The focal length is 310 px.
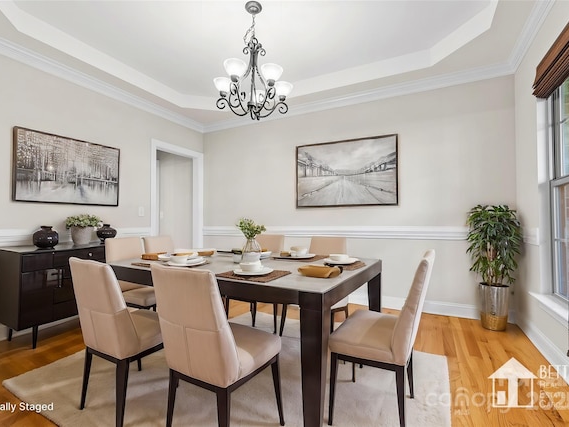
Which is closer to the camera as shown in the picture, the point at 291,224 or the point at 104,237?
the point at 104,237

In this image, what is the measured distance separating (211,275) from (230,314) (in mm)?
2390

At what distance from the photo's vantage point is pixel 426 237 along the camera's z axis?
351 centimetres

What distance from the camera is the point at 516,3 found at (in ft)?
7.54

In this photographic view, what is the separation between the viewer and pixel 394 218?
3.67m

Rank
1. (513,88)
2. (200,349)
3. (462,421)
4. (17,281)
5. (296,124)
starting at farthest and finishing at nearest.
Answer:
(296,124) > (513,88) > (17,281) > (462,421) > (200,349)

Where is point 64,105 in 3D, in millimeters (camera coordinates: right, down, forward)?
(-2308, -1133, 3227)

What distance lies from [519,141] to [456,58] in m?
1.01

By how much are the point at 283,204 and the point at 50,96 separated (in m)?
2.88

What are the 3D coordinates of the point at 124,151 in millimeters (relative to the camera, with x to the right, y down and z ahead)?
(-2000, -775, 3851)

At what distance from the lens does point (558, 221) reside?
2464mm

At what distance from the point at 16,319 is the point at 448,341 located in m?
3.63

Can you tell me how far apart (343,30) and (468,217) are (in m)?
2.27

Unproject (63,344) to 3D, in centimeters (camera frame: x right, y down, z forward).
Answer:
(-191, 113, 265)

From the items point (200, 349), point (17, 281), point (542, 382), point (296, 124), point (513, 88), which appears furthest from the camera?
point (296, 124)

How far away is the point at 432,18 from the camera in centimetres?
270

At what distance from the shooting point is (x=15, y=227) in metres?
2.83

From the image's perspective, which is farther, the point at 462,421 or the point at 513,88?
the point at 513,88

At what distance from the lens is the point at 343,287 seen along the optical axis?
1.67 m

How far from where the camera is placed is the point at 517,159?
3078 millimetres

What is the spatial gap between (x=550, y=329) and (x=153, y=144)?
15.1 feet

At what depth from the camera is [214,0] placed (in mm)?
2435

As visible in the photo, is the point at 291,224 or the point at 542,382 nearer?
the point at 542,382
